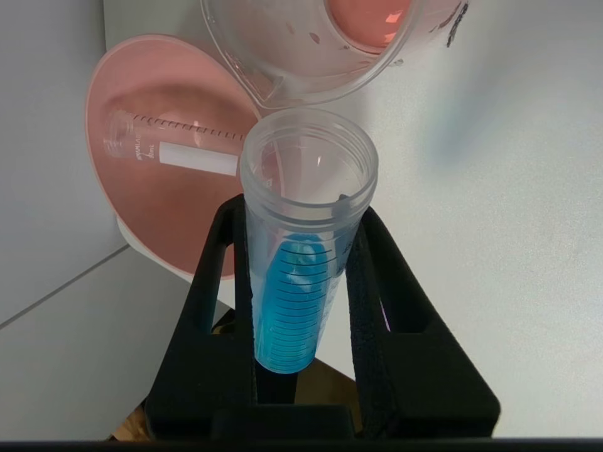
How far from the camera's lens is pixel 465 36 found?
0.208m

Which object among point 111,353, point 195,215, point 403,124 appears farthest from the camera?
point 111,353

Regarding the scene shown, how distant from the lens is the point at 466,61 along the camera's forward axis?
0.213 meters

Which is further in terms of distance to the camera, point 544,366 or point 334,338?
point 334,338

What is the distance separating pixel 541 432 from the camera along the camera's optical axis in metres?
0.298

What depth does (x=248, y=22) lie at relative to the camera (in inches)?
6.20

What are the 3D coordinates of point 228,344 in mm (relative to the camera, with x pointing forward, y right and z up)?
(77, -14, -23)

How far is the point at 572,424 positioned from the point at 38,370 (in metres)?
0.461

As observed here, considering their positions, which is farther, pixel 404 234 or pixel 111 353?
pixel 111 353

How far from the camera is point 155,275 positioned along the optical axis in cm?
52.8

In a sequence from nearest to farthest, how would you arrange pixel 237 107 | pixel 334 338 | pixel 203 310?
pixel 203 310
pixel 237 107
pixel 334 338

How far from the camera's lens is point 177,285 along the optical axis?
599 millimetres

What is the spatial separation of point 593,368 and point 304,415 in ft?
0.874

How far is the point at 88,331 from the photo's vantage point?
441 mm

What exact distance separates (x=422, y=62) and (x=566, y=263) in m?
0.136

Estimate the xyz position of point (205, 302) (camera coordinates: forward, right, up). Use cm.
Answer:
(8.7, -2.1, -1.7)

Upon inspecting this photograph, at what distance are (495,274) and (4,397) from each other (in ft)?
1.440

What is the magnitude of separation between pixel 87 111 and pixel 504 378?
0.328 meters

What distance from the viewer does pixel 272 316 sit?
12.9 centimetres

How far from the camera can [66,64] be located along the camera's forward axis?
11.20 inches

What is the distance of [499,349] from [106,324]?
0.413 m

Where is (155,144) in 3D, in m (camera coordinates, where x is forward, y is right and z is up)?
(0.249, -0.093, 0.052)

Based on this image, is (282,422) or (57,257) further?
(57,257)
